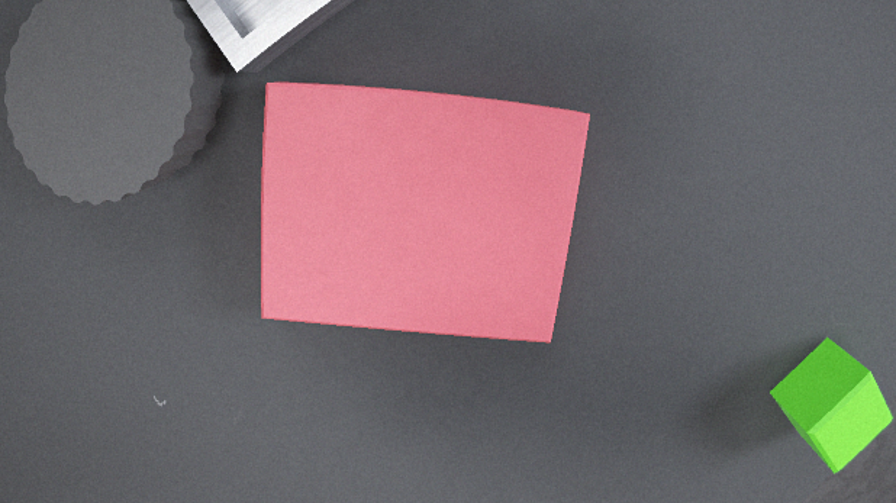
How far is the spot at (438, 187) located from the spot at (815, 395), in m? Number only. 0.123
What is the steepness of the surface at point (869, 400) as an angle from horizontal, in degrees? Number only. 0
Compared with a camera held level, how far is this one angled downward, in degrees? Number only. 73
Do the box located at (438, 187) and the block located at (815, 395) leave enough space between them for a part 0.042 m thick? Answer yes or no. yes
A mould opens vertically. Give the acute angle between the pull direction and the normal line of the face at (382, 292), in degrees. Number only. 0
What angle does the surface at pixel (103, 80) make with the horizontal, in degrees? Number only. 0
